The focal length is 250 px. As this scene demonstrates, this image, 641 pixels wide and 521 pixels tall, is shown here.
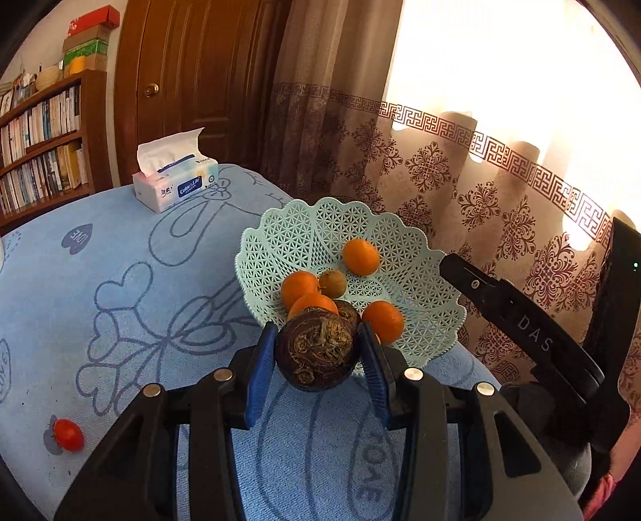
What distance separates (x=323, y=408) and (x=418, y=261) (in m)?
0.19

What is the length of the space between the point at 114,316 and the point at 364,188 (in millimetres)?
742

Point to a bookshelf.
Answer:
[43, 140]

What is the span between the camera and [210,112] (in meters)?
0.95

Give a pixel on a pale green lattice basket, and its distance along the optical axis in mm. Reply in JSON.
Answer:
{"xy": [304, 237], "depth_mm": 285}

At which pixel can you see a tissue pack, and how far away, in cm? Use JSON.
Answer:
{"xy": [176, 186], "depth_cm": 31.5}

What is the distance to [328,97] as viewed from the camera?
2.412 feet

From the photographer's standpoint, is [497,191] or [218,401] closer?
[218,401]

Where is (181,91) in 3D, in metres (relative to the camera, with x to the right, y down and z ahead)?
(-0.642, -0.812, 0.816)

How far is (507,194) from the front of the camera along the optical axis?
409mm

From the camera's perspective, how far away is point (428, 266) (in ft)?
0.85

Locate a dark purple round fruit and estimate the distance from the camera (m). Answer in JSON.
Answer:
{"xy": [316, 351], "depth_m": 0.104}

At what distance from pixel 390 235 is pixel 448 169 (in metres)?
0.42

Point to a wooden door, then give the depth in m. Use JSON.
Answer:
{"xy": [200, 80], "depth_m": 0.820}

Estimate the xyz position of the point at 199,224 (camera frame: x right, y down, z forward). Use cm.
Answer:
(-15.9, -5.4, 30.1)

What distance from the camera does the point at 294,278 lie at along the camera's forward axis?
0.21 metres

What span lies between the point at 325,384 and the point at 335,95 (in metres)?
0.92

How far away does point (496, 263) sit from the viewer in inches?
16.73

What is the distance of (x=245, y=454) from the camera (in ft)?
0.41

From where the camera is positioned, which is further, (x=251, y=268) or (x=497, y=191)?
(x=497, y=191)

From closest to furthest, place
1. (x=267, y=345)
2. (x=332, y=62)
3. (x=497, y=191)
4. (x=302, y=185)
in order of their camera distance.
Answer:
(x=267, y=345) < (x=497, y=191) < (x=332, y=62) < (x=302, y=185)

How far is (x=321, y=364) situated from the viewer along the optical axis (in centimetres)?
10.2

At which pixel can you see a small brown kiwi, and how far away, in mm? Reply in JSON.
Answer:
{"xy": [333, 282], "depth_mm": 235}
